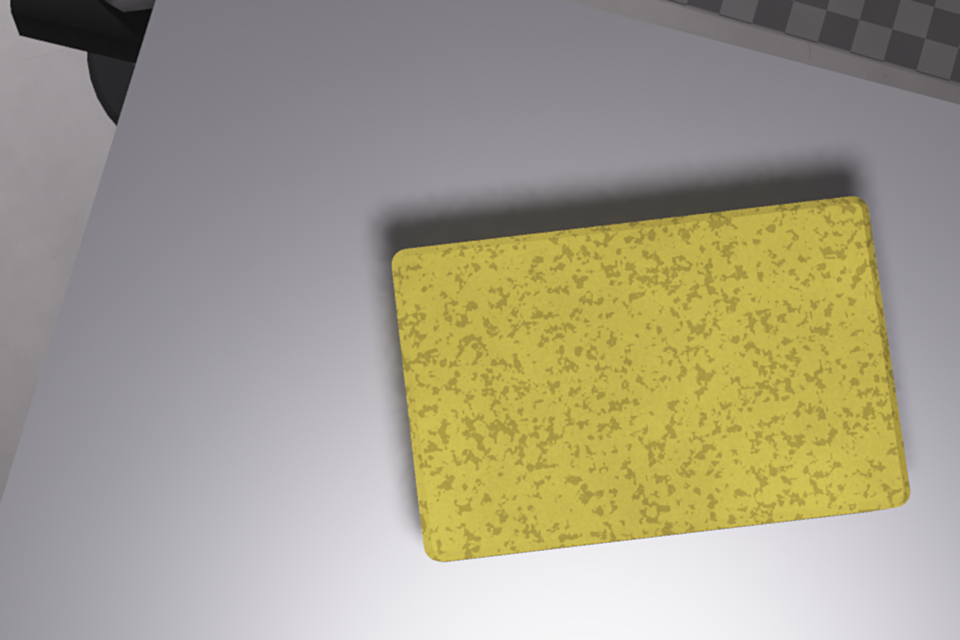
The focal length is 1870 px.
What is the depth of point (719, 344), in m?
0.420
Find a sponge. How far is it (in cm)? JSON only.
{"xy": [648, 379], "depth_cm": 41.9}
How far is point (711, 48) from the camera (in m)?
0.464
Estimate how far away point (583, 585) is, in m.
0.447
